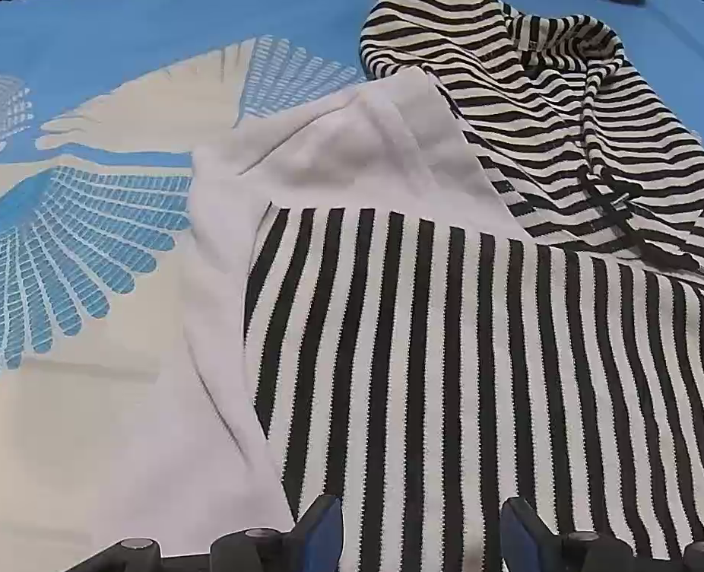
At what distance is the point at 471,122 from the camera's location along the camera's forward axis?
1.166 feet

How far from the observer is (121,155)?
12.75 inches

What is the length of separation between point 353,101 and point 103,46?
26.5 centimetres

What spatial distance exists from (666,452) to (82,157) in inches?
14.30

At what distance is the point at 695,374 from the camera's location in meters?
0.239

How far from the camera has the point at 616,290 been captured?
0.867ft

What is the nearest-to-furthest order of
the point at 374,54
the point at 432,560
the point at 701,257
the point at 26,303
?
1. the point at 432,560
2. the point at 26,303
3. the point at 701,257
4. the point at 374,54

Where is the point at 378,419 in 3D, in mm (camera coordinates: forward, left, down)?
(218, -10, 52)

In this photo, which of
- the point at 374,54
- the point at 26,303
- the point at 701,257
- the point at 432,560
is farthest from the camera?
the point at 374,54

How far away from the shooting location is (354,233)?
27.7 centimetres

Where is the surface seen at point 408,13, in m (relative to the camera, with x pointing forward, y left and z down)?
(0.425, -0.039, -0.225)

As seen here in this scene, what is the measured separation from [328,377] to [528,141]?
21.8 cm

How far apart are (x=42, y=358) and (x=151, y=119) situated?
180 mm

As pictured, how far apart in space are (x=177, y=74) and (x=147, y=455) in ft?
0.939

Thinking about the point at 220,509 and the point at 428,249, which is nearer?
the point at 220,509

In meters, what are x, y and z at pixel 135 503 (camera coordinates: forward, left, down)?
(0.197, 0.087, 0.081)

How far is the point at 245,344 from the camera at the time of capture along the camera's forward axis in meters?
0.239

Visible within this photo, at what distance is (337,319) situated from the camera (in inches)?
9.72

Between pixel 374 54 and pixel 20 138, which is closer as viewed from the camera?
pixel 20 138

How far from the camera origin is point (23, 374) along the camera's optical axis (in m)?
0.230

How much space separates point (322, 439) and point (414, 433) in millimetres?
36

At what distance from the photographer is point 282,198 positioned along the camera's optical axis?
0.973 ft

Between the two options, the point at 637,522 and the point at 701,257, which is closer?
the point at 637,522
